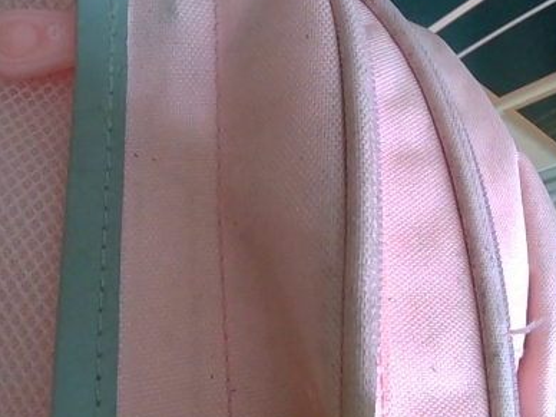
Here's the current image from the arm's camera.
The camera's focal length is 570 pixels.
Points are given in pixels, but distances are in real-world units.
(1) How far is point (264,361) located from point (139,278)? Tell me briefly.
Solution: That's roughly 2.9cm.
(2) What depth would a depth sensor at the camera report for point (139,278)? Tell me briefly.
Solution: Point (139,278) sits about 11.1cm away.
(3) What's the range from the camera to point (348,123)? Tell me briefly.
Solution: About 10.3cm from the camera.
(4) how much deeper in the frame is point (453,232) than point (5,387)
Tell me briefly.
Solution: Point (453,232) is 2.2cm farther back.
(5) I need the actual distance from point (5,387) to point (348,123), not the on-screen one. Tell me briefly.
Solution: I'd say 7.5cm.
